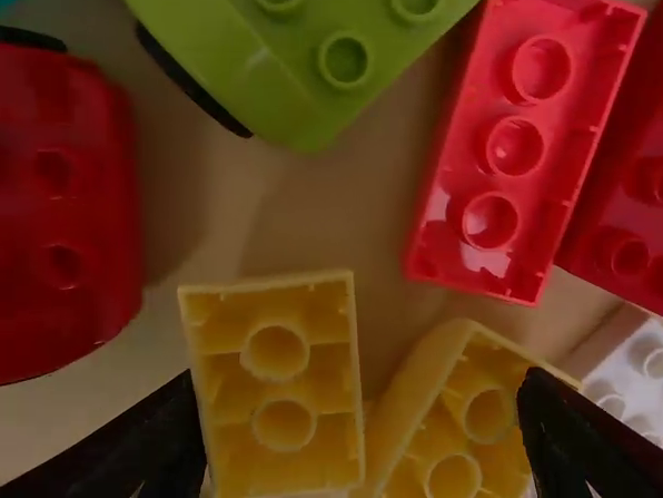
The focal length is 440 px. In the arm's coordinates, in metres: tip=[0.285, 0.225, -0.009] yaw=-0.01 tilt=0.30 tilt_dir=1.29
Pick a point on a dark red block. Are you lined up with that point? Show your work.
Dark red block: at (654, 186)
Going straight down, the gripper lands at: (365, 392)
Error right in the picture ≈ 0.058 m
Error up in the picture ≈ 0.045 m
Picture right, in the arm's axes = (cos(yaw), sin(yaw)) = (cos(-0.01), sin(-0.01)) = (1.000, -0.010)
Picture up, in the arm's axes = (-sin(yaw), cos(yaw)) = (0.010, 1.000)
Move = error right * picture right + error up * picture up = 0.058 * (1.000, -0.010) + 0.045 * (0.010, 1.000) = (0.058, 0.044) m
Target = tip + move = (0.285, 0.225) + (0.058, 0.044) = (0.343, 0.269) m
Distance to move = sqrt(0.058^2 + 0.044^2) = 0.073 m
Lined up (within 0.02 m)? 0.073 >= 0.02, so no
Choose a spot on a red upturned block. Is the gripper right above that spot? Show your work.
Red upturned block: at (521, 143)
Going straight down, the gripper lands at: (365, 392)
Error right in the picture ≈ 0.035 m
Error up in the picture ≈ 0.054 m
Picture right, in the arm's axes = (cos(yaw), sin(yaw)) = (cos(-0.01), sin(-0.01)) = (1.000, -0.010)
Picture up, in the arm's axes = (-sin(yaw), cos(yaw)) = (0.010, 1.000)
Move = error right * picture right + error up * picture up = 0.035 * (1.000, -0.010) + 0.054 * (0.010, 1.000) = (0.036, 0.054) m
Target = tip + move = (0.285, 0.225) + (0.036, 0.054) = (0.321, 0.279) m
Distance to move = sqrt(0.036^2 + 0.054^2) = 0.065 m
Lined up (within 0.02 m)? 0.065 >= 0.02, so no
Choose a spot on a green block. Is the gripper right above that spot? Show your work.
Green block: at (322, 54)
Going straight down, the gripper lands at: (365, 392)
Error right in the picture ≈ -0.008 m
Error up in the picture ≈ 0.068 m
Picture right, in the arm's axes = (cos(yaw), sin(yaw)) = (cos(-0.01), sin(-0.01)) = (1.000, -0.010)
Picture up, in the arm's axes = (-sin(yaw), cos(yaw)) = (0.010, 1.000)
Move = error right * picture right + error up * picture up = -0.008 * (1.000, -0.010) + 0.068 * (0.010, 1.000) = (-0.007, 0.068) m
Target = tip + move = (0.285, 0.225) + (-0.007, 0.068) = (0.278, 0.293) m
Distance to move = sqrt((-0.007)^2 + 0.068^2) = 0.068 m
Lined up (within 0.02 m)? 0.068 >= 0.02, so no
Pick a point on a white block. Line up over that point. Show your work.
White block: at (643, 370)
Going straight down, the gripper lands at: (365, 392)
Error right in the picture ≈ 0.073 m
Error up in the picture ≈ -0.003 m
Picture right, in the arm's axes = (cos(yaw), sin(yaw)) = (cos(-0.01), sin(-0.01)) = (1.000, -0.010)
Picture up, in the arm's axes = (-sin(yaw), cos(yaw)) = (0.010, 1.000)
Move = error right * picture right + error up * picture up = 0.073 * (1.000, -0.010) + (-0.003) * (0.010, 1.000) = (0.073, -0.004) m
Target = tip + move = (0.285, 0.225) + (0.073, -0.004) = (0.358, 0.221) m
Distance to move = sqrt(0.073^2 + (-0.004)^2) = 0.073 m
Lined up before the move (within 0.02 m)? 0.073 >= 0.02, so no
